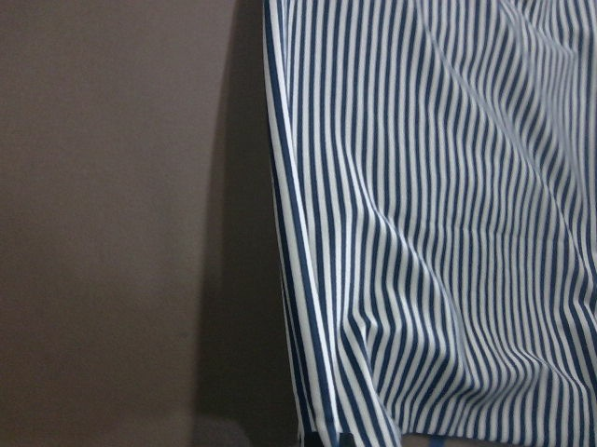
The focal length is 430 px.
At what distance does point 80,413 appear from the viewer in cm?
15.5

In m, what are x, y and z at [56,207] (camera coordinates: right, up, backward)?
(-0.089, 0.007, -0.159)

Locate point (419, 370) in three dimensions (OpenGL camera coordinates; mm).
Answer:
(53, -64, -193)

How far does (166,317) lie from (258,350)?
41mm

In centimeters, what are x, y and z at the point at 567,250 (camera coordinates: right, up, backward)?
(15.1, -1.3, -24.3)

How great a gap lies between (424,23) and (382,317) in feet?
0.50

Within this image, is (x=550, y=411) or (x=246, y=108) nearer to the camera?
(x=246, y=108)

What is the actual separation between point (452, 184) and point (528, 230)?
0.06m

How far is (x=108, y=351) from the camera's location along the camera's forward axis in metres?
0.16

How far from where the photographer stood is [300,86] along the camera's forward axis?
0.20m

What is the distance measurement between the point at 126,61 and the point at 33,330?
0.11 meters

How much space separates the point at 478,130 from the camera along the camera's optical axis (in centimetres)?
23.2

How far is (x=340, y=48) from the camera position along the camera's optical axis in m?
0.21

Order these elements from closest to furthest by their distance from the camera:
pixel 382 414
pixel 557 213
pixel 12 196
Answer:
pixel 12 196 → pixel 382 414 → pixel 557 213

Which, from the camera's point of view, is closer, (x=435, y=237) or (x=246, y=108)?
(x=246, y=108)

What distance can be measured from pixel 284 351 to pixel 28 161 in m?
0.12

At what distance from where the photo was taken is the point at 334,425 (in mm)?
138

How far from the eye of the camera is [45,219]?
0.16m

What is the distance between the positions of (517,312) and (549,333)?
0.074 feet

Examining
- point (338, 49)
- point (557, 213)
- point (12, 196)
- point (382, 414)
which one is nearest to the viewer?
point (12, 196)

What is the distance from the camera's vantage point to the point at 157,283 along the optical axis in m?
0.17

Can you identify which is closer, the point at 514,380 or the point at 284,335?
the point at 284,335

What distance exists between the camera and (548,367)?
226mm
